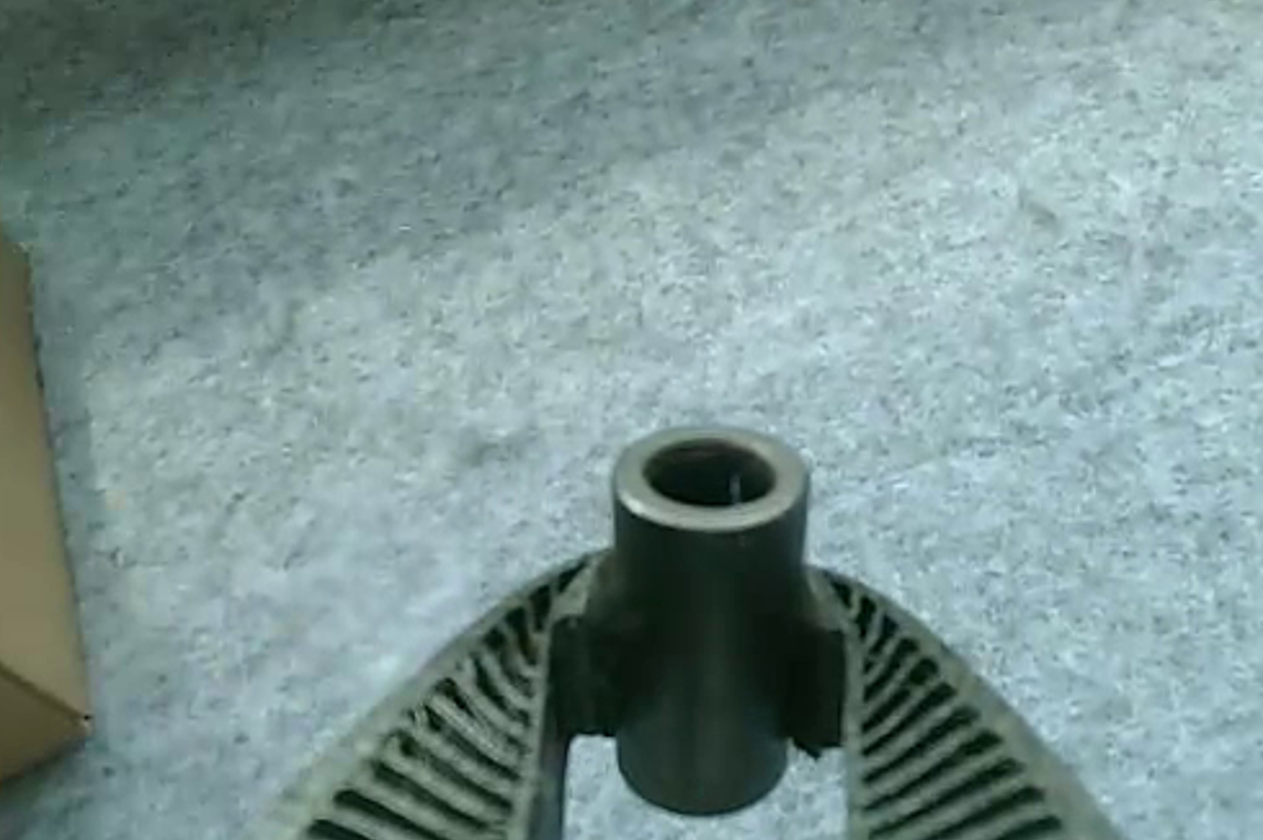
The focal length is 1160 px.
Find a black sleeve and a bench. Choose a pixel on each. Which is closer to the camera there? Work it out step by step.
Black sleeve: at (707, 601), depth ≈ 10.0 cm
Bench: at (1081, 135), depth ≈ 27.3 cm
Compare the depths: 10.0 < 27.3
Answer: black sleeve
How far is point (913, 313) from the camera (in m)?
0.246
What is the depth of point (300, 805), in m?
0.081
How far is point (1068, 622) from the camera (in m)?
0.199
